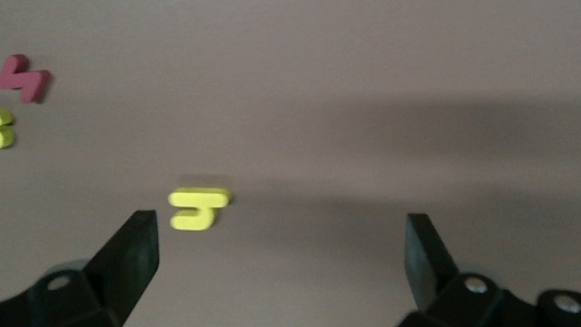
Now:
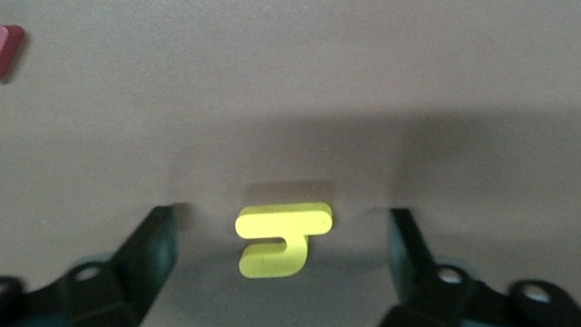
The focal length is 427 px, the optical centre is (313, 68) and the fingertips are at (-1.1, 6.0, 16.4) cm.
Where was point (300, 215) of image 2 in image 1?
[208, 194]
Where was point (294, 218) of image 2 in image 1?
[205, 196]
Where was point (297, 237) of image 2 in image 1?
[205, 208]
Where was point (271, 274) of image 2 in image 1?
[191, 228]
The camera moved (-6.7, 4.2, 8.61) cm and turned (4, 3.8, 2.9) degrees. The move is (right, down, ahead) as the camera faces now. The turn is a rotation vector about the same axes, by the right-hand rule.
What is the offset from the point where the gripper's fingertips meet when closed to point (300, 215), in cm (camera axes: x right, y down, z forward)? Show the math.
Same point in image 1: (208, 194)
Lens distortion: small
With the camera's turn undone = (208, 194) rotated by (-4, -3.8, -2.9) degrees = (182, 236)
Shift in x = 182 - 300 = -118 px
Pixels from centre = 182 - 313 = -131 px
Depth = (focal length * move right - pixels from centre * move ahead) / shift = (427 * (-6.7) - (-131) * 8.61) / (-118) = (-2860.9 - (-1127.91)) / (-118) = -1732.99 / (-118) = 14.7 cm
Right of the camera = (x - centre x) * depth / focal length = (300 - 313) * 14.7 / 427 = -0.4 cm
Down from the camera = (y - centre y) * depth / focal length = (215 - 68) * 14.7 / 427 = 5.1 cm
Offset = (right, down, depth) - fingertips = (-0.4, 5.1, 14.7) - (-1.1, 6.0, 16.4) = (0.7, -0.9, -1.7) cm
Between the fingers? maybe
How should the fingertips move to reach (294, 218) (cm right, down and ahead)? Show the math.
Same point in image 1: (205, 196)
Lens distortion: small
With the camera's turn undone = (205, 196) rotated by (-4, -3.8, -2.9) degrees = (179, 238)
Shift in x = 179 - 294 = -115 px
Pixels from centre = 179 - 313 = -134 px
Depth = (focal length * move right - pixels from centre * move ahead) / shift = (427 * (-6.7) - (-134) * 8.61) / (-115) = (-2860.9 - (-1153.74)) / (-115) = -1707.16 / (-115) = 14.8 cm
Right of the camera = (x - centre x) * depth / focal length = (294 - 313) * 14.8 / 427 = -0.7 cm
Down from the camera = (y - centre y) * depth / focal length = (218 - 68) * 14.8 / 427 = 5.2 cm
Offset = (right, down, depth) - fingertips = (-0.7, 5.2, 14.8) - (-1.1, 6.0, 16.4) = (0.4, -0.8, -1.6) cm
Between the fingers? yes
